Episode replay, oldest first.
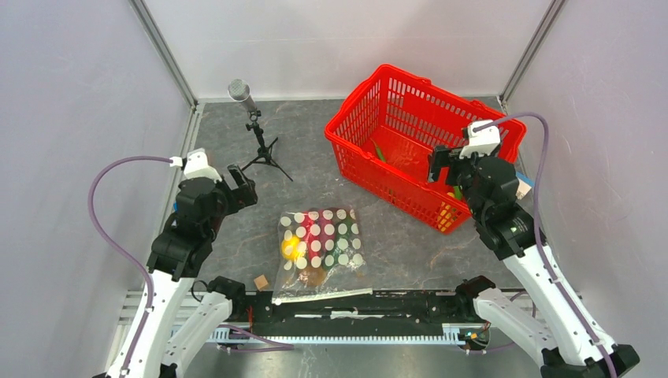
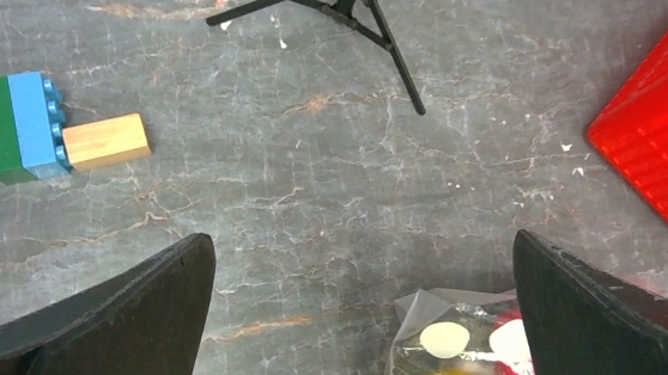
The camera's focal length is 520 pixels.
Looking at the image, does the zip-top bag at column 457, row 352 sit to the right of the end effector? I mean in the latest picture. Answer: yes
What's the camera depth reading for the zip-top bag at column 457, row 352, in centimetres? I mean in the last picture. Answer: About 30.5 cm.
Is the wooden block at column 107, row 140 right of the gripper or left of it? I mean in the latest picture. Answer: Left, I think.
